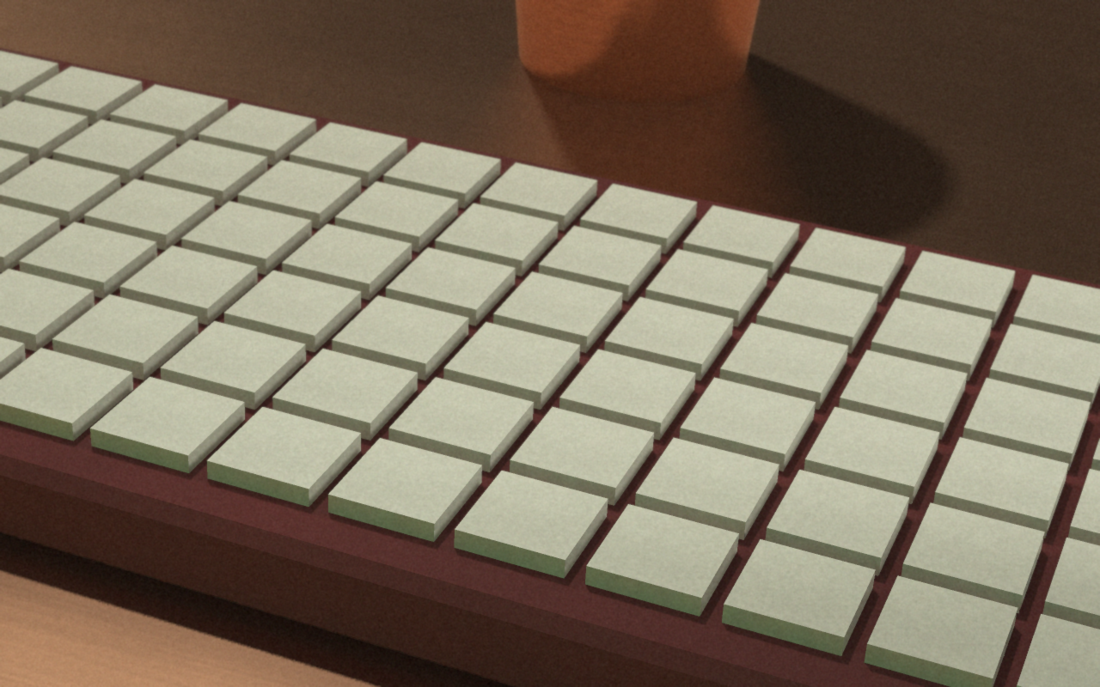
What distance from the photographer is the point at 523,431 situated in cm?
30.8

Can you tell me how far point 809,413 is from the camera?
0.312 m

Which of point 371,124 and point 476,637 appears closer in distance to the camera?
point 476,637

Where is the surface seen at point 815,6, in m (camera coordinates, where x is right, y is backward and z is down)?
(0.065, -0.509, -0.082)

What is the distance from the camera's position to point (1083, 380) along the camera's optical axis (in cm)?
32.3

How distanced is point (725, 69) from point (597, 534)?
0.194 metres

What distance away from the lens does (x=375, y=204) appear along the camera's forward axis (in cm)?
36.5

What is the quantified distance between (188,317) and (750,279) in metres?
0.092

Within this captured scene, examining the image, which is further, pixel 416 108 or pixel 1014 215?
pixel 416 108

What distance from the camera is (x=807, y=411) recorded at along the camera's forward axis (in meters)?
0.311

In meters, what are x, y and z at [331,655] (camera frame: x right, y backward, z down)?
(-0.030, -0.283, 0.042)

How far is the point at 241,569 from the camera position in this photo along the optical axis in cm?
28.6

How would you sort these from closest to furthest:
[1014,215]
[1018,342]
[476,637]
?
[476,637] → [1018,342] → [1014,215]

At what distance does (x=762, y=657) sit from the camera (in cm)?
26.5

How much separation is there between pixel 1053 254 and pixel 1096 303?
0.054 metres

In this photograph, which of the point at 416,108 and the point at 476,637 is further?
the point at 416,108

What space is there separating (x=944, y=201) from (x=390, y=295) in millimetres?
132

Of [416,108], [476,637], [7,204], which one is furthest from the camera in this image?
[416,108]

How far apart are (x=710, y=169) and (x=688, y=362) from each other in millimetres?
109

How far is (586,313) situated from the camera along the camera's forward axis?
33.4 cm

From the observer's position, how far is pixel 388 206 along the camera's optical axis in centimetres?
36.4

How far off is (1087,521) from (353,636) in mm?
102

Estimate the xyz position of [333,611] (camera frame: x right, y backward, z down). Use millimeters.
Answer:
(-29, -283, 36)
